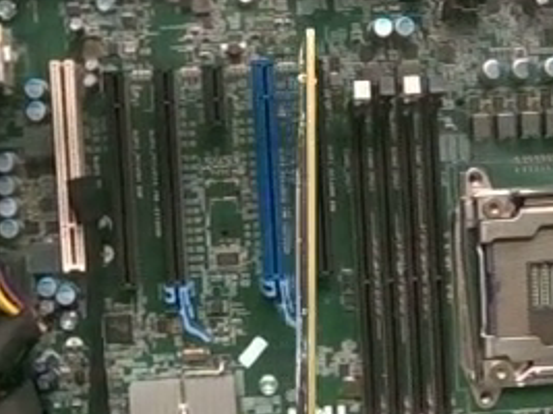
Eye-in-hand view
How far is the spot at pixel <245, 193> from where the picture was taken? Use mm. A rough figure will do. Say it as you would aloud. three hundred forty-four millimetres
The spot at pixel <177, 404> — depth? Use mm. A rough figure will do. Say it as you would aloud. three hundred thirty-seven millimetres
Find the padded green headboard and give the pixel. not in this picture
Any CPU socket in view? yep
